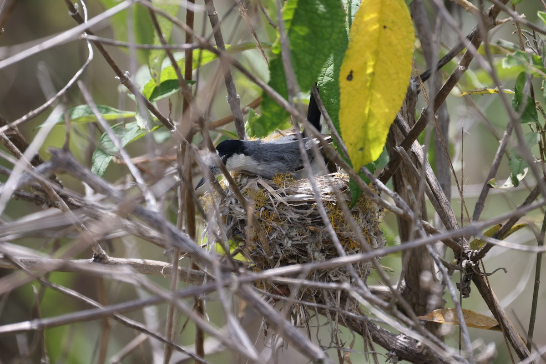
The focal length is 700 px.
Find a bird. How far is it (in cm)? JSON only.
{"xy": [270, 154], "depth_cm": 38.2}
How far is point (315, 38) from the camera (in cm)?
23.1
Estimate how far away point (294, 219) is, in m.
0.316
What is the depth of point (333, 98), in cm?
25.7
